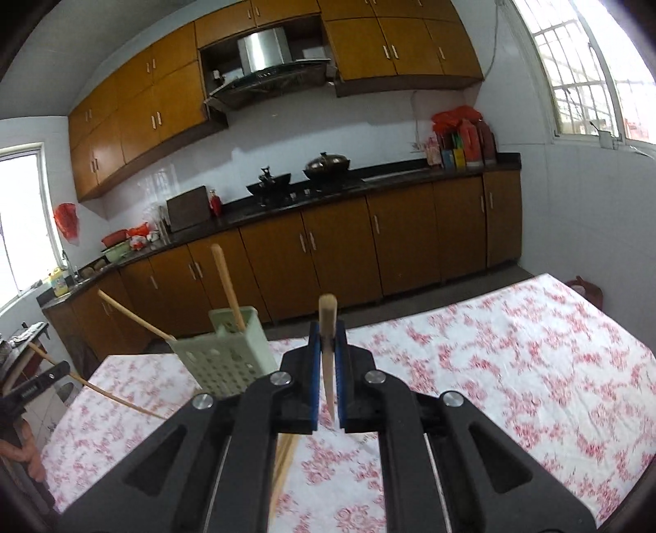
Prompt: What's the z-distance of the surface at (329,60) from the camera? Reply in plain English.
Response: Relative to the camera, the surface at (329,60) sits at a depth of 1.1 metres.

Prompt: What's the z-distance of the surface at (298,242) from the camera? Reply in plain English.
Response: Relative to the camera, the surface at (298,242) sits at a depth of 1.4 metres.

Prompt: What's the z-distance of the surface at (140,267) from the camera? Reply in plain English.
Response: Relative to the camera, the surface at (140,267) sits at a depth of 1.5 metres.

Prompt: What's the z-distance of the surface at (221,150) from the camera? Reply in plain English.
Response: Relative to the camera, the surface at (221,150) sits at a depth of 1.7 metres.

Prompt: What's the z-distance of the surface at (315,268) from the camera? Reply in plain English.
Response: Relative to the camera, the surface at (315,268) sits at a depth of 1.5 metres.

Prompt: What's the z-distance of the surface at (326,237) from the camera? Reply in plain English.
Response: Relative to the camera, the surface at (326,237) sits at a depth of 1.4 metres.

